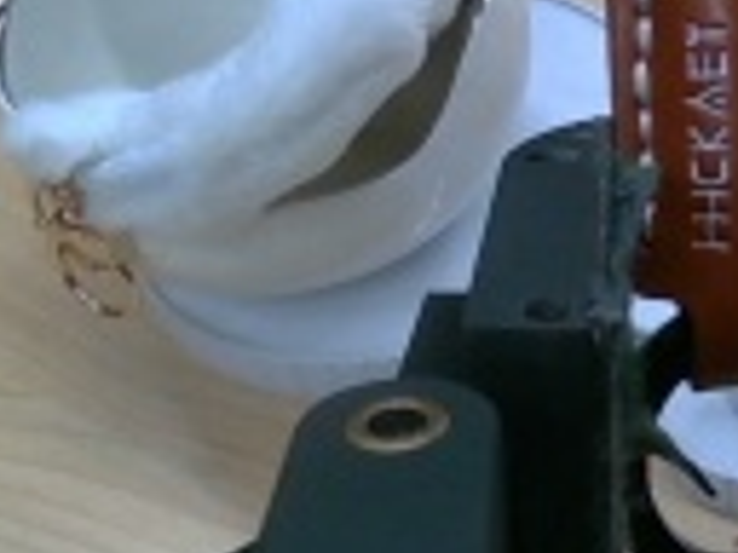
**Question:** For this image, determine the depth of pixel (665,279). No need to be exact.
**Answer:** That's 9 cm.

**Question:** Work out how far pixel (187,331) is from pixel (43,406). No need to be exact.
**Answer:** It's about 4 cm.

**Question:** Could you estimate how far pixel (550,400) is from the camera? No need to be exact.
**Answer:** Around 8 cm.

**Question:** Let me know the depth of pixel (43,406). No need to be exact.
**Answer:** Close to 38 cm.

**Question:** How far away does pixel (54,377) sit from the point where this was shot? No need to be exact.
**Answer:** It's roughly 38 cm from the lens.

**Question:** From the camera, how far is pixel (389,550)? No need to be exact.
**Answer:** Estimated at 6 cm.

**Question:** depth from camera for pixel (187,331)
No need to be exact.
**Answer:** That's 37 cm.

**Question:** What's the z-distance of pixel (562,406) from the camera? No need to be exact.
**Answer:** Looks like 8 cm.

